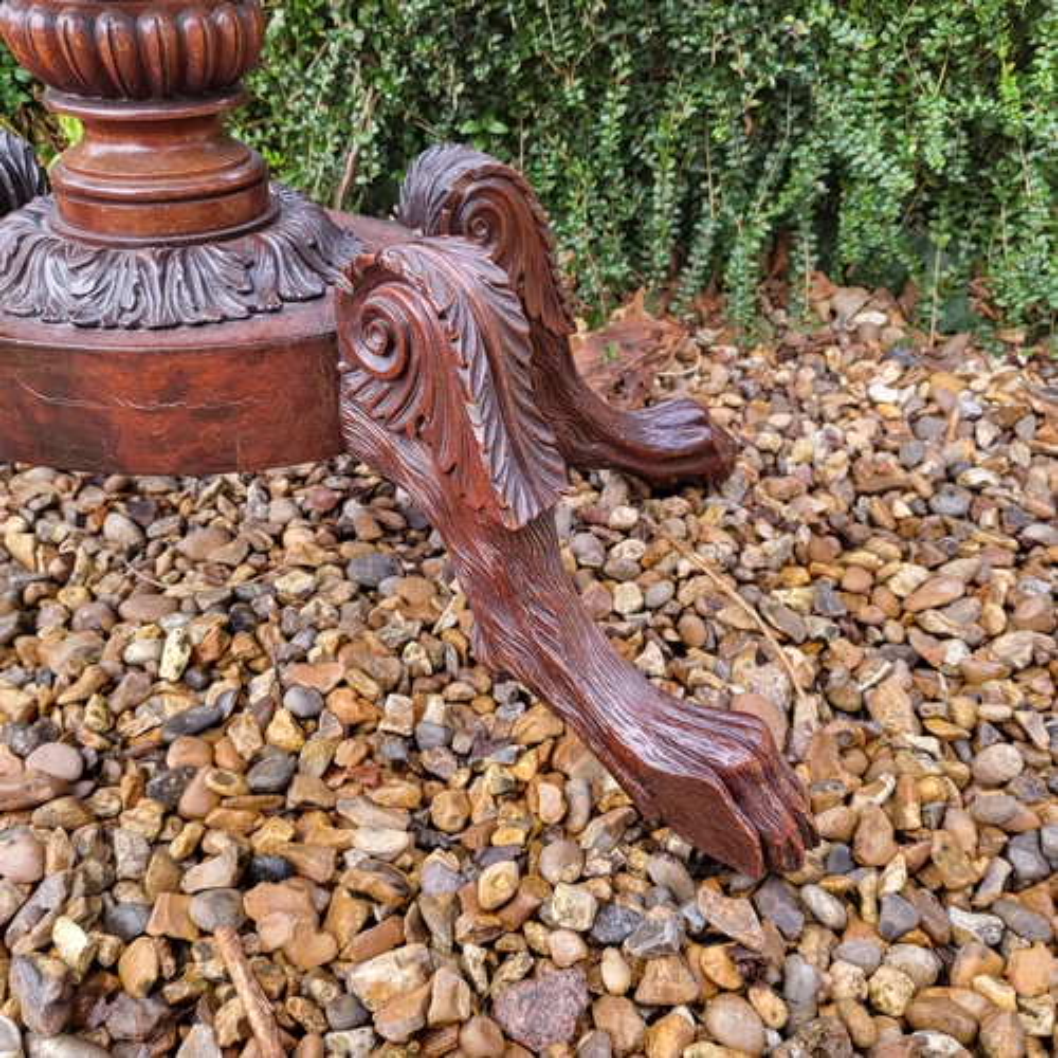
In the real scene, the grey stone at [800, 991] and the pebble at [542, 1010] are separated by one hundred twenty-four millimetres, point to point.
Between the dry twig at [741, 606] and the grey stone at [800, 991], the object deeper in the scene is the dry twig.
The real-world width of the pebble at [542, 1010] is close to thirty-two millimetres.
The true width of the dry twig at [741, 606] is six millimetres.
